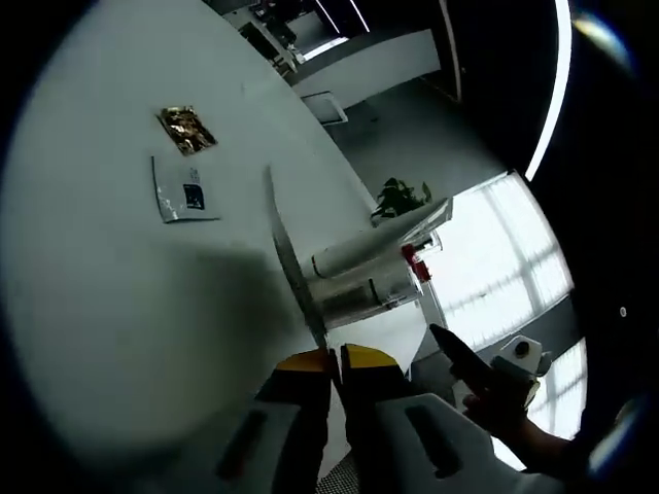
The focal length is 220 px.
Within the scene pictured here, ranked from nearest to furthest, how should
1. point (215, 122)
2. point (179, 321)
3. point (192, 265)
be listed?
point (179, 321) → point (192, 265) → point (215, 122)

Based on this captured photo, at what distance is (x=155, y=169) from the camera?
0.12 meters

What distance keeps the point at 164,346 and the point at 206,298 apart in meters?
0.05

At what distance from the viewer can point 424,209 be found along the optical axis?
18.7 cm

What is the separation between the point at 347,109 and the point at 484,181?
8.517 ft

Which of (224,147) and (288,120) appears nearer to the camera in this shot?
(224,147)

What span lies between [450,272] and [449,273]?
1.7cm

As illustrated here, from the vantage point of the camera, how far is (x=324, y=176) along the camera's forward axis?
23.24 inches

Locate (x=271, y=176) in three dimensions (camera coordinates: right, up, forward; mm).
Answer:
(-93, 103, 300)

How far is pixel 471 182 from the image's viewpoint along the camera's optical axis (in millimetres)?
2312

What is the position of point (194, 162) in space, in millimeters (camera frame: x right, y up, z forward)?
(-134, 81, 166)

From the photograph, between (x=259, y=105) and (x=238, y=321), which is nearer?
(x=238, y=321)

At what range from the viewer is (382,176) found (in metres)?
2.82

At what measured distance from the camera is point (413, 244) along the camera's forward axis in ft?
0.82

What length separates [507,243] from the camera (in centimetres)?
197.8

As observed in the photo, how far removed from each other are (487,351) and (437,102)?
12.068 feet

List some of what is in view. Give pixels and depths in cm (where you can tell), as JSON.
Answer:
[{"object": "white tube", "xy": [381, 239], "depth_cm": 20.6}, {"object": "flat pouch", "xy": [290, 273]}, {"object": "white sachet", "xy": [186, 192], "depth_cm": 14.7}, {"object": "small gold sachet", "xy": [186, 127], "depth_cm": 16.4}]

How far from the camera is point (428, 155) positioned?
2.61 meters
